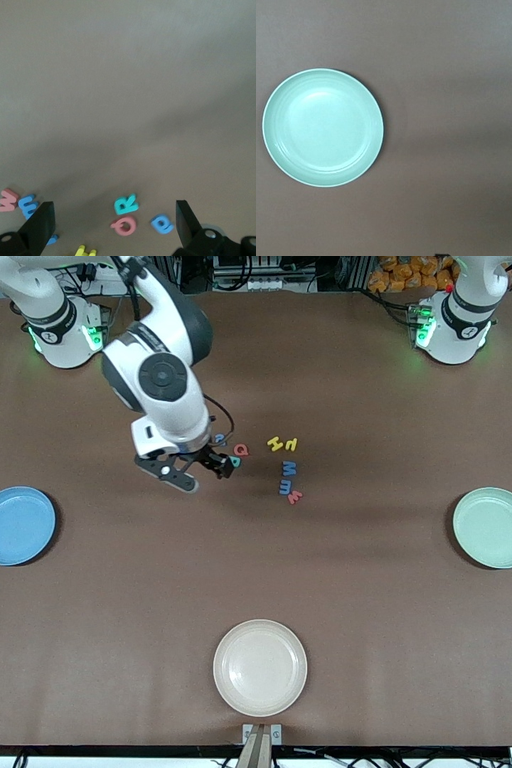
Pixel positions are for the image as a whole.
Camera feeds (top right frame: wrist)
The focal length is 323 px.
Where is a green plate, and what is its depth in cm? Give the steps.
Location: (322, 128)
Endpoints: (295, 73), (349, 181)
Apparent size = √((349 - 295)² + (181 - 73)²) = 121 px
Physical size ≈ 19.9 cm
Depth = focal length × physical size / apparent size = 323 × 19.9 / 121 = 53.1 cm
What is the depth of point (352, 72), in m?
0.53
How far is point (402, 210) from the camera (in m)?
0.59
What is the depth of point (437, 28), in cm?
50.6
